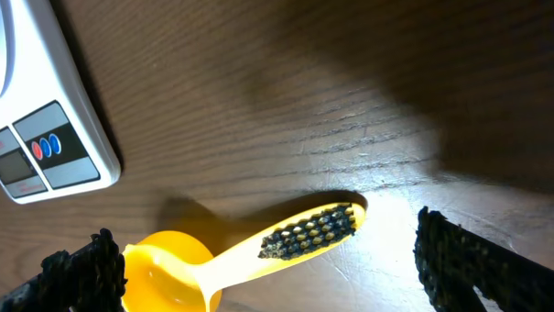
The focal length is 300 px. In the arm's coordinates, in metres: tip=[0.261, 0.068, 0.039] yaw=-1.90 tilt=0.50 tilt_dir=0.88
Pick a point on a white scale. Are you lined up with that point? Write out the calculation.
White scale: pixel (59, 119)
Spot straight below the gripper: (310, 193)
Offset right in the picture ≈ -0.155 m
Offset up in the picture ≈ 0.025 m
Picture right, in the arm's axes = (cos(yaw), sin(yaw)) = (cos(-1.90), sin(-1.90)) = (-0.323, -0.946)
Picture up, in the arm's axes = (-sin(yaw), cos(yaw)) = (0.946, -0.323)
Move = offset right · picture right + offset up · picture up = -0.155 · (-0.323, -0.946) + 0.025 · (0.946, -0.323) = (0.074, 0.139) m
Target = tip + move = (0.261, 0.068) + (0.074, 0.139) = (0.335, 0.207) m
Distance to move = √(0.074² + 0.139²) = 0.157 m
Lined up (within 0.02 m)? 0.157 ≥ 0.02, so no
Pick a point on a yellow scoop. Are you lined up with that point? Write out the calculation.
Yellow scoop: pixel (242, 266)
Spot straight below the gripper: (310, 193)
Offset right in the picture ≈ -0.027 m
Offset up in the picture ≈ -0.038 m
Picture right, in the arm's axes = (cos(yaw), sin(yaw)) = (cos(-1.90), sin(-1.90)) = (-0.323, -0.946)
Picture up, in the arm's axes = (-sin(yaw), cos(yaw)) = (0.946, -0.323)
Move = offset right · picture right + offset up · picture up = -0.027 · (-0.323, -0.946) + (-0.038) · (0.946, -0.323) = (-0.027, 0.038) m
Target = tip + move = (0.261, 0.068) + (-0.027, 0.038) = (0.234, 0.106) m
Distance to move = √((-0.027)² + 0.038²) = 0.047 m
Lined up (within 0.02 m)? 0.047 ≥ 0.02, so no
